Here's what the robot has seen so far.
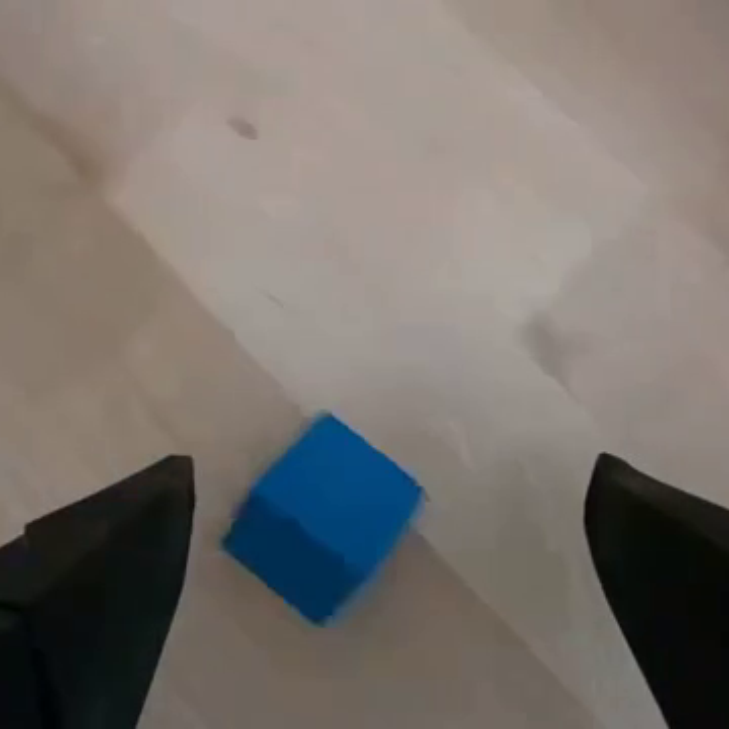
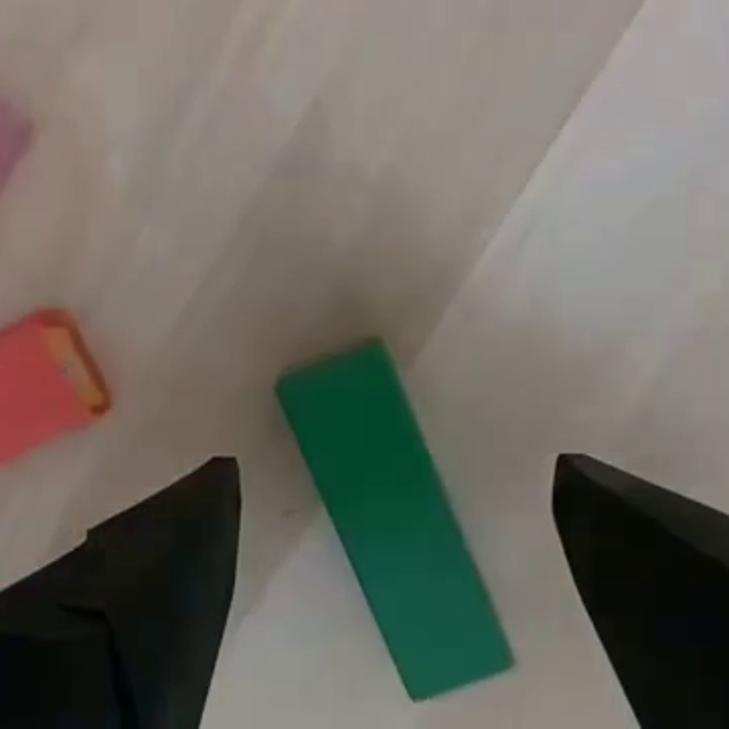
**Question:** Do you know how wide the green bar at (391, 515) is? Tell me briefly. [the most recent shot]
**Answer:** Just about 0.025 m.

